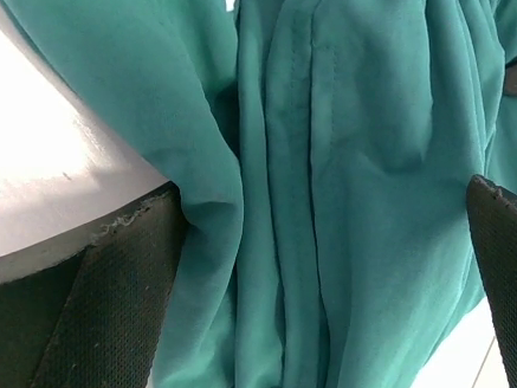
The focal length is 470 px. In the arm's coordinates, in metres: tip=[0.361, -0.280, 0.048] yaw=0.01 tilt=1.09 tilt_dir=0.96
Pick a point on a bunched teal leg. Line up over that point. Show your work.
Bunched teal leg: at (351, 200)
Where the gripper would land: (275, 172)
Error right in the image ≈ 0.016 m
Error up in the image ≈ -0.009 m
Image right, in the arm's axes = (cos(yaw), sin(yaw)) = (cos(0.01), sin(0.01)) = (1.000, 0.010)
Image up, in the arm's axes = (-sin(yaw), cos(yaw)) = (-0.010, 1.000)
Move = error right × image right + error up × image up = 0.016 × (1.000, 0.010) + (-0.009) × (-0.010, 1.000) = (0.016, -0.009) m
Target = tip + move = (0.361, -0.280) + (0.016, -0.009) = (0.377, -0.289) m
Length of the move = √(0.016² + (-0.009)²) = 0.018 m
Lined up already (within 0.02 m)? 0.018 < 0.02, so yes
